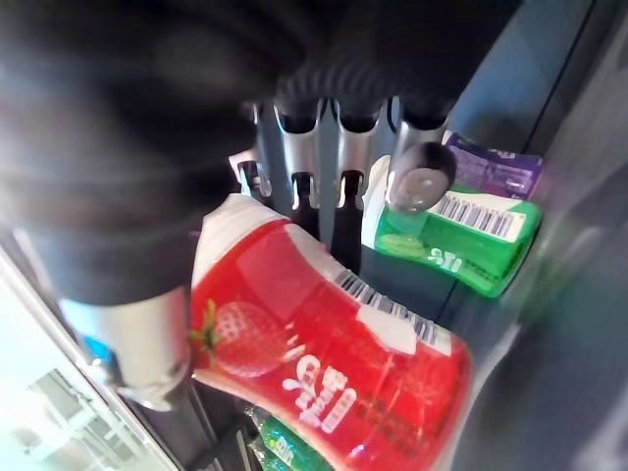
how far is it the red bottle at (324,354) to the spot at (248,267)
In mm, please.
34
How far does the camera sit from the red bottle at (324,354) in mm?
86
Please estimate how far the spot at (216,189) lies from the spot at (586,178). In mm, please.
145
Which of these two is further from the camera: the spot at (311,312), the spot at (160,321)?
spot at (311,312)
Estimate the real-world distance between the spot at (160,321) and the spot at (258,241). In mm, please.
37
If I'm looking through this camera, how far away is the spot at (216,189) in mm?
55
